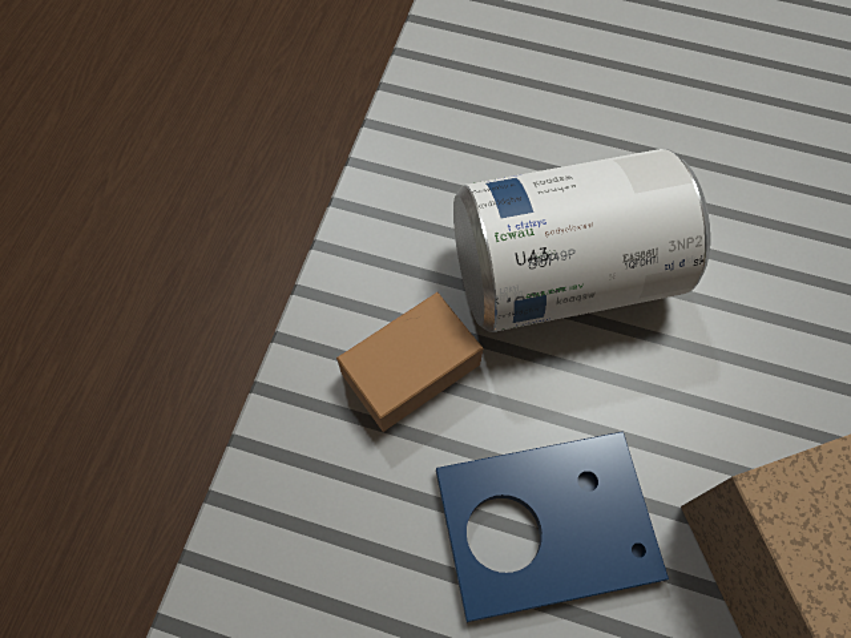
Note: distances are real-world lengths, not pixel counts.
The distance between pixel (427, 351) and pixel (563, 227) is 8.8 centimeters.
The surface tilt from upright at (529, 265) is 52°.
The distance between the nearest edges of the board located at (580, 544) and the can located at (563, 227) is 5.9 centimeters.
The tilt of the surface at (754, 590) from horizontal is 90°.
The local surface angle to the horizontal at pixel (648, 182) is 6°.
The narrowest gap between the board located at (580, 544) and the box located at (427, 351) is 3.1 centimeters.
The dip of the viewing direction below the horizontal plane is 66°.
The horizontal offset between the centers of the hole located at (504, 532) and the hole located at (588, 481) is 4.7 centimeters.
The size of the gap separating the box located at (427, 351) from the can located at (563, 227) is 0.6 centimeters.
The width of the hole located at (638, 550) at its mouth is 0.7 centimeters.
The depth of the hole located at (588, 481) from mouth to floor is 0.7 centimeters.
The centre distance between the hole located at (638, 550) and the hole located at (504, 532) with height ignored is 6.2 centimeters.
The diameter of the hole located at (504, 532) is 3.5 centimeters.
